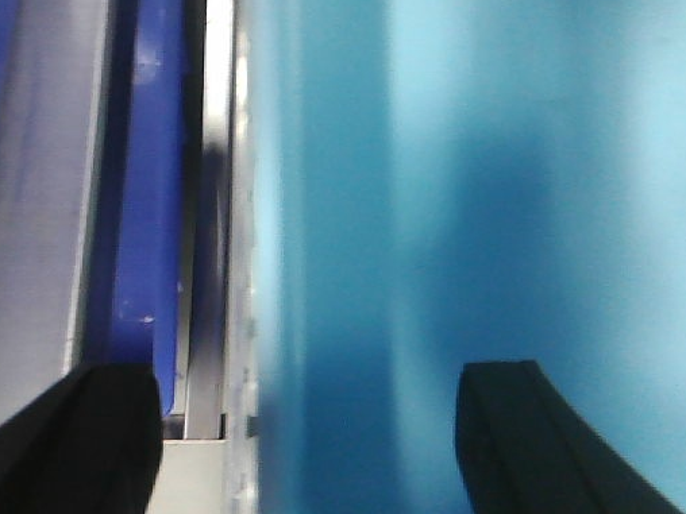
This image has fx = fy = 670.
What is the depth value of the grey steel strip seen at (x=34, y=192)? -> The grey steel strip seen at (x=34, y=192) sits about 21.7 centimeters away.
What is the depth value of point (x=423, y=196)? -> Point (x=423, y=196) sits about 22.7 centimeters away.
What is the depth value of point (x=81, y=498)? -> Point (x=81, y=498) sits about 8.2 centimeters away.
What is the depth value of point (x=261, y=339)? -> Point (x=261, y=339) sits about 17.4 centimeters away.
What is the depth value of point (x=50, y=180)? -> Point (x=50, y=180) sits about 21.9 centimeters away.
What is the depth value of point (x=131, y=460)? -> Point (x=131, y=460) sits about 9.7 centimeters away.
